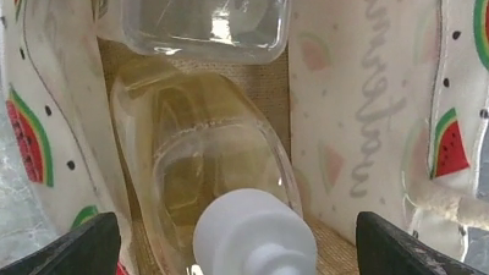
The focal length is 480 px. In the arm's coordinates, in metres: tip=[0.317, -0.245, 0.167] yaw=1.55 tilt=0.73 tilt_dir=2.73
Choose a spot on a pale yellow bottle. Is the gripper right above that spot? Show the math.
Pale yellow bottle: at (232, 245)
Where the gripper would land: (234, 223)
Gap right in the picture ≈ -0.010 m
Gap up in the picture ≈ 0.005 m (as if seen from straight overhead; perspective puts the point's pixel below the landing spot)
Picture right, in the arm's axes = (cos(yaw), sin(yaw)) = (cos(1.55), sin(1.55)) = (0.021, 1.000)
Picture up, in the arm's axes = (-sin(yaw), cos(yaw)) = (-1.000, 0.021)
Move = gap right × picture right + gap up × picture up = -0.010 × (0.021, 1.000) + 0.005 × (-1.000, 0.021) = (-0.005, -0.010) m
Goal = tip + move = (0.317, -0.245) + (-0.005, -0.010) = (0.312, -0.255) m
Distance to move = √((-0.005)² + (-0.010)²) = 0.011 m
Lined up (within 0.02 m)? 0.011 < 0.02, so yes
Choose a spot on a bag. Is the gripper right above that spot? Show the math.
Bag: at (361, 82)
Where the gripper would land: (234, 223)
Gap right in the picture ≈ 0.094 m
Gap up in the picture ≈ 0.038 m
Picture right, in the arm's axes = (cos(yaw), sin(yaw)) = (cos(1.55), sin(1.55)) = (0.021, 1.000)
Picture up, in the arm's axes = (-sin(yaw), cos(yaw)) = (-1.000, 0.021)
Move = gap right × picture right + gap up × picture up = 0.094 × (0.021, 1.000) + 0.038 × (-1.000, 0.021) = (-0.036, 0.095) m
Goal = tip + move = (0.317, -0.245) + (-0.036, 0.095) = (0.281, -0.150) m
Distance to move = √((-0.036)² + 0.095²) = 0.102 m
Lined up (within 0.02 m)? 0.102 ≥ 0.02, so no
